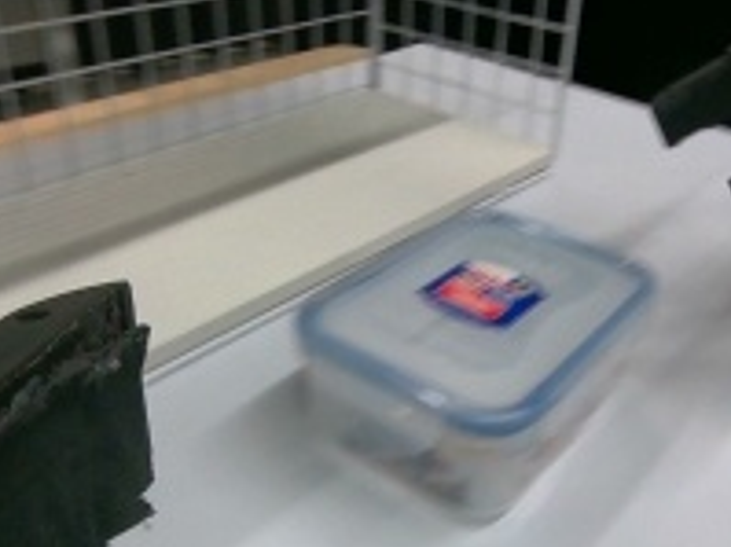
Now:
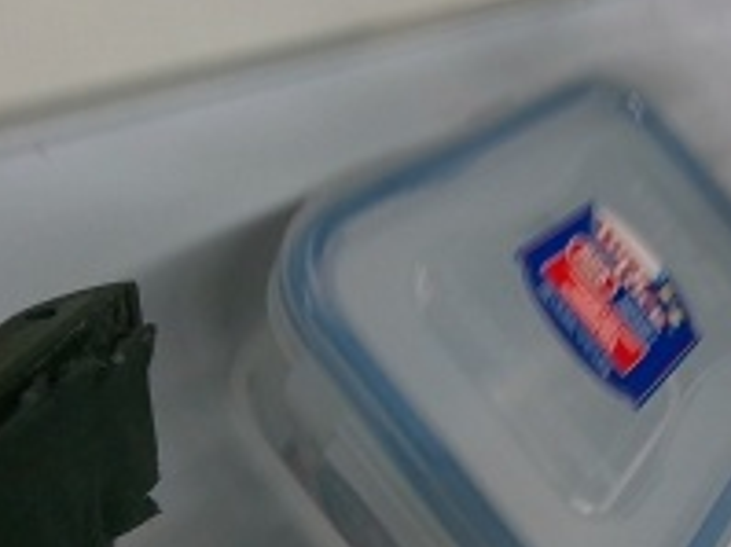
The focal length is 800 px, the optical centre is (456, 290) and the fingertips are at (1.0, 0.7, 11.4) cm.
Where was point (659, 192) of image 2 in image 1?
[513, 247]
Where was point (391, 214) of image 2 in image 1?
[348, 295]
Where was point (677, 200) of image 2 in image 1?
[527, 247]
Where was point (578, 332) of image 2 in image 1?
[463, 309]
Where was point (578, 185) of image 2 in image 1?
[456, 256]
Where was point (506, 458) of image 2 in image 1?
[426, 362]
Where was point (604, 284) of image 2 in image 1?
[475, 289]
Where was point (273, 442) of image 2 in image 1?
[340, 442]
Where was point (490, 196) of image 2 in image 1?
[401, 274]
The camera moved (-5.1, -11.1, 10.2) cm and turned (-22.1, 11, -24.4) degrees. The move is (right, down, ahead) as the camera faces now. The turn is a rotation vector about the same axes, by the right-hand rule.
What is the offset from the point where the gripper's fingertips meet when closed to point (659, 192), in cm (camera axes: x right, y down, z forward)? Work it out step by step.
Same point in image 1: (513, 247)
Lens distortion: small
With the camera's turn undone = (513, 247) rotated by (22.1, -11, 24.4) degrees = (444, -80)
Shift in y = -80 - 192 = -272 px
Pixels from centre = -80 - 290 = -370 px
Depth = (focal length * move down - pixels from centre * move ahead) / shift = (800 * (-11.1) - (-370) * 10.2) / (-272) = (-8880 - (-3774)) / (-272) = -5106 / (-272) = 18.8 cm
Right of the camera = (x - centre x) * depth / focal length = (659 - 456) * 18.8 / 800 = 4.8 cm
Down from the camera = (y - centre y) * depth / focal length = (192 - 290) * 18.8 / 800 = -2.3 cm
Offset = (right, down, depth) - fingertips = (4.8, -2.3, 18.8) - (1.0, 0.7, 11.4) = (3.8, -3.0, 7.4) cm
Between the fingers? no
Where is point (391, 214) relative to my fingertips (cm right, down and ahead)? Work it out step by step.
Same point in image 1: (348, 295)
Lens distortion: small
With the camera's turn undone = (348, 295) rotated by (22.1, -11, 24.4) degrees = (251, -117)
Shift in y = -117 - 214 = -331 px
Pixels from centre = -117 - 290 = -407 px
Depth = (focal length * move down - pixels from centre * move ahead) / shift = (800 * (-11.1) - (-407) * 10.2) / (-331) = (-8880 - (-4151.4)) / (-331) = -4728.6 / (-331) = 14.3 cm
Right of the camera = (x - centre x) * depth / focal length = (391 - 456) * 14.3 / 800 = -1.2 cm
Down from the camera = (y - centre y) * depth / focal length = (214 - 290) * 14.3 / 800 = -1.4 cm
Offset = (right, down, depth) - fingertips = (-1.2, -1.4, 14.3) - (1.0, 0.7, 11.4) = (-2.2, -2.1, 2.9) cm
Between the fingers? no
